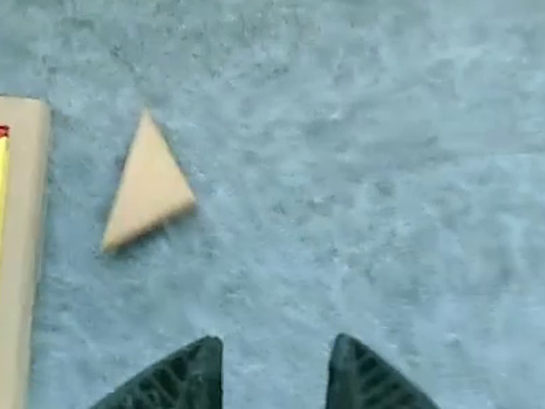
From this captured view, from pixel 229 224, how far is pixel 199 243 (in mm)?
12

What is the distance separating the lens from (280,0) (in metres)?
0.21

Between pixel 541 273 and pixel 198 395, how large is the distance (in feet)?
0.43

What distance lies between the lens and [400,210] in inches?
7.96

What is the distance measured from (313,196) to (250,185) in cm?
2.1

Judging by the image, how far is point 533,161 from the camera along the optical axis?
202mm

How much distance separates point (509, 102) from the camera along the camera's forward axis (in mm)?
206

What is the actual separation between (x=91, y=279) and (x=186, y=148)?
0.05m

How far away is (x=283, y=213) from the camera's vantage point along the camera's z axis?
0.669 feet

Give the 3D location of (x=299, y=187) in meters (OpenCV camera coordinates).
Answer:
(0.009, -0.006, 0.205)

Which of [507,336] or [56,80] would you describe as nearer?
[507,336]

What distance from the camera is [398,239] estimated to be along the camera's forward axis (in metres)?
0.20

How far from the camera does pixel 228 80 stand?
8.33 inches

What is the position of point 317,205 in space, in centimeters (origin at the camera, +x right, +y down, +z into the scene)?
(1.5, 0.0, 20.4)

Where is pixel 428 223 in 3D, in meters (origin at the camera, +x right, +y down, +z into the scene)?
(0.051, 0.006, 0.201)

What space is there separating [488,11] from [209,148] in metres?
0.10

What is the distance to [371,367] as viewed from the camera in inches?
4.42

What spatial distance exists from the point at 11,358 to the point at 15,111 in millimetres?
80

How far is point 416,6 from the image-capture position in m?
0.21
